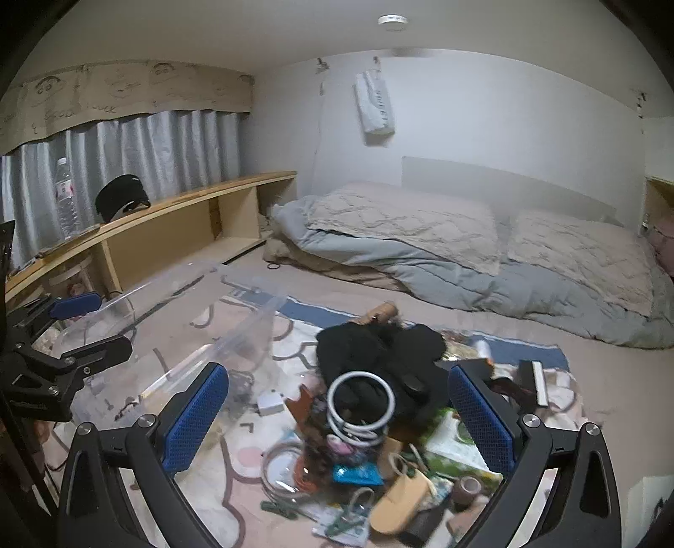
Q: Give me the range from the camera to the surface at (302,165). (in cm) Reply in plain English.
A: Approximately 125.1 cm.
Q: What's the distance to the surface at (239,415) from the camera position, in cm? Reply in plain English.
A: It's roughly 40.7 cm from the lens.
Q: Which is at a greater distance from the camera, the surface at (221,321) or the surface at (250,422)? Reply in plain English.
A: the surface at (221,321)
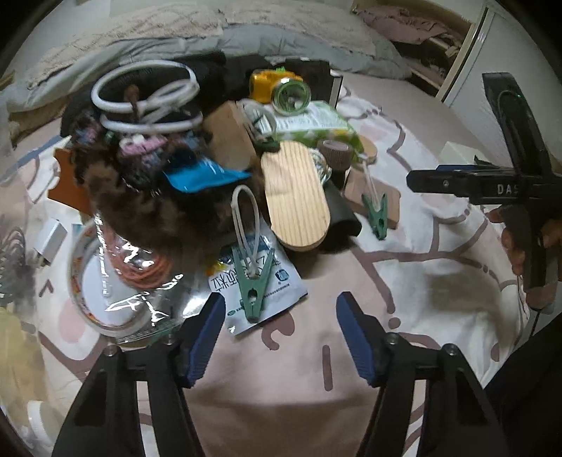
Q: Give me the range from the camera to the surface at (395,250). (in cm) Reply in plain English.
A: Approximately 21.5 cm.
Q: What's the distance to the surface at (137,293) from the camera position, in cm? Reply in plain English.
A: It's roughly 11.5 cm from the lens.
Q: Which is at a greater distance from the camera, the surface at (309,297) or the surface at (108,132)? Reply in plain English.
A: the surface at (309,297)
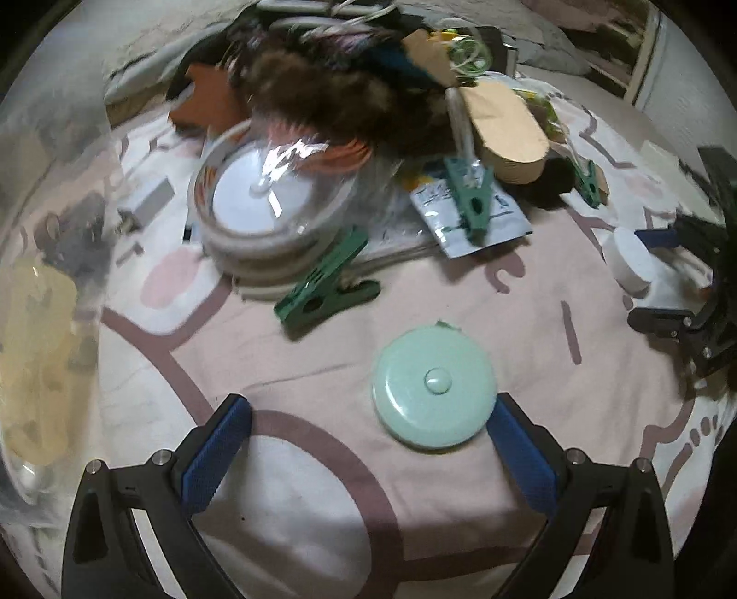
Q: Give me the range from the camera to the surface at (201,133). (in cm) Reply in plain English.
A: Approximately 24.2 cm.
Q: What's the distance to the surface at (282,182) from the camera position, in cm? Reply in plain English.
A: It's roughly 11.3 cm from the lens.
Q: Which is at a greater distance from the camera, the surface at (202,199) or the surface at (178,276)? Reply in plain English.
A: the surface at (178,276)
